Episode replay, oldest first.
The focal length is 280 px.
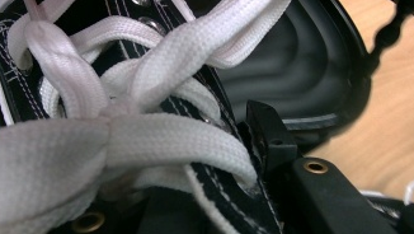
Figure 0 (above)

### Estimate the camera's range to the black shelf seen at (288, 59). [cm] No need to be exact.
24 cm

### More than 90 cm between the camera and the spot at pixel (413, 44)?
no

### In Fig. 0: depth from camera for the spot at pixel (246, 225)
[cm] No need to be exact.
6 cm

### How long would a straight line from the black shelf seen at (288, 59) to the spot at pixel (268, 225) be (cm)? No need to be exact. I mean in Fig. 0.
20 cm

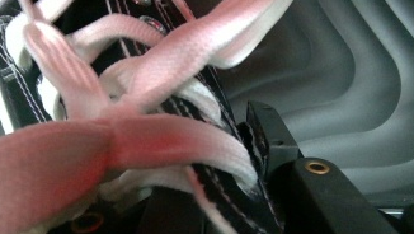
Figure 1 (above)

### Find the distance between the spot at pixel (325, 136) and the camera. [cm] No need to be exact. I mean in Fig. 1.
17 cm

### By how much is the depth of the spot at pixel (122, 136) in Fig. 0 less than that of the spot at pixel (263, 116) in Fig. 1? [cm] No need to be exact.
3 cm

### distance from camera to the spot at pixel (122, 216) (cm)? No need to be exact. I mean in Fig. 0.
6 cm

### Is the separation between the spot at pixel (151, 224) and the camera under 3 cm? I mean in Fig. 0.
no

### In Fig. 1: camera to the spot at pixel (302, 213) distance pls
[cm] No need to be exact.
7 cm

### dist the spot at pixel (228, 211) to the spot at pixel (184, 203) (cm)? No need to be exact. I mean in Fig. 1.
1 cm

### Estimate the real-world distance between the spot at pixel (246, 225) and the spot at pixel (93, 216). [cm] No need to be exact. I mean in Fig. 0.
4 cm

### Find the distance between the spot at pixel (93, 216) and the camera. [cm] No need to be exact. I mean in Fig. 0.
6 cm

